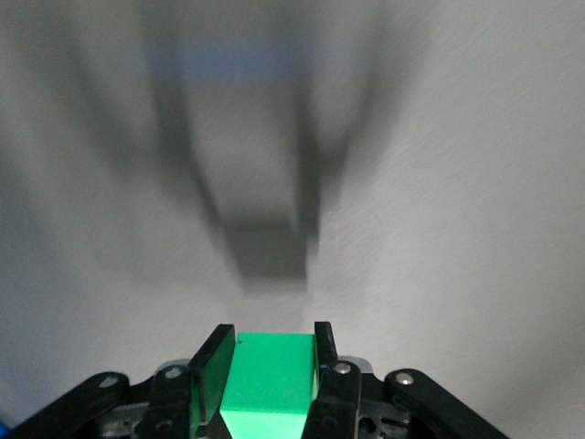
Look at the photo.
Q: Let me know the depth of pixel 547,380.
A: around 9.1in
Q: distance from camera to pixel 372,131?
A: around 5.3in
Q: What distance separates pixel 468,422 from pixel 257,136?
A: around 4.5in
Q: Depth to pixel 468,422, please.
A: around 3.5in
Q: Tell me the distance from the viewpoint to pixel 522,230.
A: around 6.3in
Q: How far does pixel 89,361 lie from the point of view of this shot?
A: around 9.8in
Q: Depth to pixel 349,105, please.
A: around 5.1in
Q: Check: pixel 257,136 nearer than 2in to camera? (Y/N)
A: N
